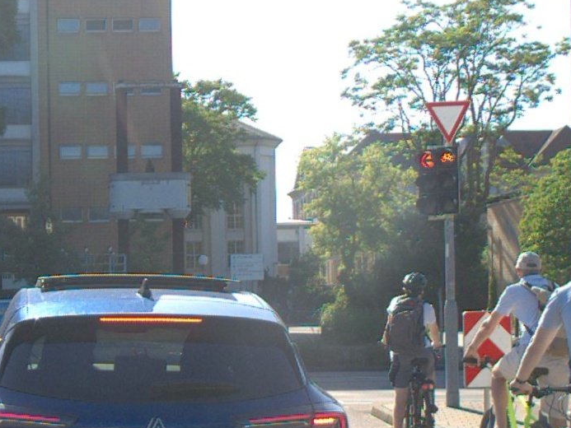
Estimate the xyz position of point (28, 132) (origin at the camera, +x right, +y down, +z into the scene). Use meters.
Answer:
(-15.38, -4.67, 78.91)

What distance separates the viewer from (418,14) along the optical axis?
225 feet

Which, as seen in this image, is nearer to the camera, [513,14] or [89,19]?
[513,14]

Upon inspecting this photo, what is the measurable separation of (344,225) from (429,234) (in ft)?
124

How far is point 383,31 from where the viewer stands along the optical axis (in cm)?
6875

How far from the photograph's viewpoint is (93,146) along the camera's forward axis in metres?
79.2

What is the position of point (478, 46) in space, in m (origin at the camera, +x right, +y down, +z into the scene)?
(9.63, -8.02, 69.37)

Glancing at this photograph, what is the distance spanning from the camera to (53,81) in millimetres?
79081

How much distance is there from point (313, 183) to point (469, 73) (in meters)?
12.6

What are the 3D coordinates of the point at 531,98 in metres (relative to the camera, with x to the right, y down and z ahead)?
(11.98, -5.37, 67.44)

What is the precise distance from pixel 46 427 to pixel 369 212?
72.6 m

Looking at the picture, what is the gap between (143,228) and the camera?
223 feet

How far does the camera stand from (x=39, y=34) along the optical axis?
79.0 m

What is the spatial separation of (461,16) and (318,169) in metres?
15.6

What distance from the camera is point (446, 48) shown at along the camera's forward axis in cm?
6860

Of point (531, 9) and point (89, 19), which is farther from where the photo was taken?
point (89, 19)

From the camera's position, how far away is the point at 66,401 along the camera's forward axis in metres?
4.78

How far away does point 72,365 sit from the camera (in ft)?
16.2

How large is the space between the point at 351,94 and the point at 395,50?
3227 mm

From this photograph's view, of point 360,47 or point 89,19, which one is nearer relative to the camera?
point 360,47

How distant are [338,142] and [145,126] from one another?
11659 millimetres
